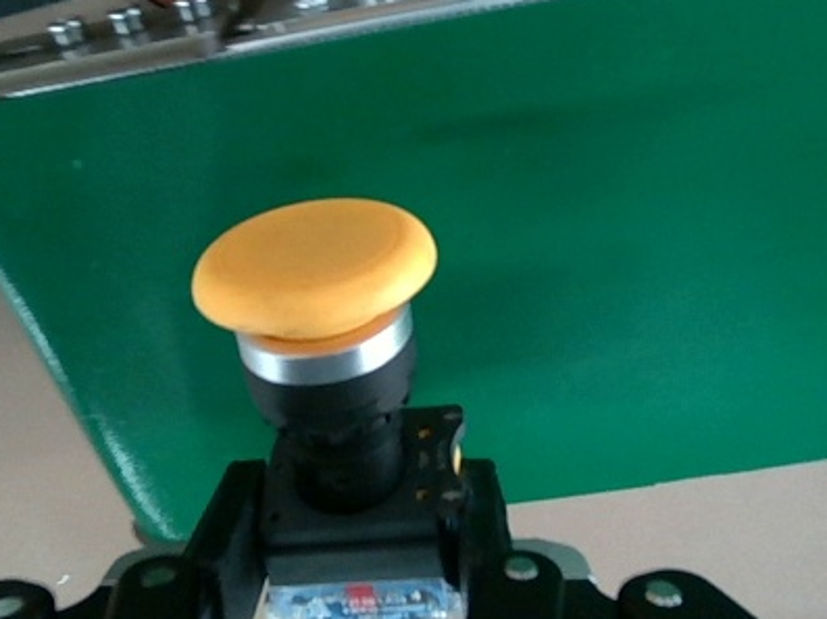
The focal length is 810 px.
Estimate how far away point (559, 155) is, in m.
0.178
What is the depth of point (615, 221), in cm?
18.6
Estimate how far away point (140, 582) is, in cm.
11.5
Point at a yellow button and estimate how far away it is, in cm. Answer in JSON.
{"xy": [315, 269], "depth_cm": 12.3}
